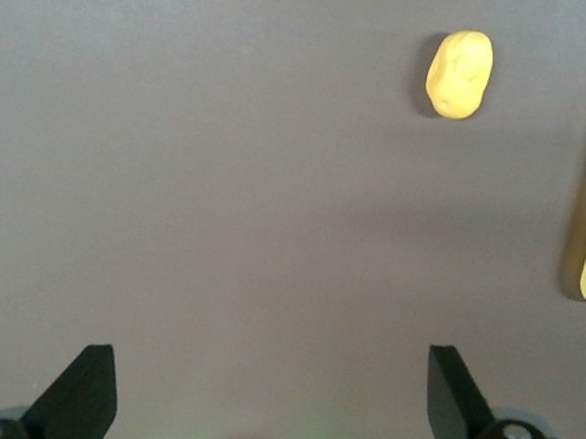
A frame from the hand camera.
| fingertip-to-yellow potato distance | 0.45 m. |
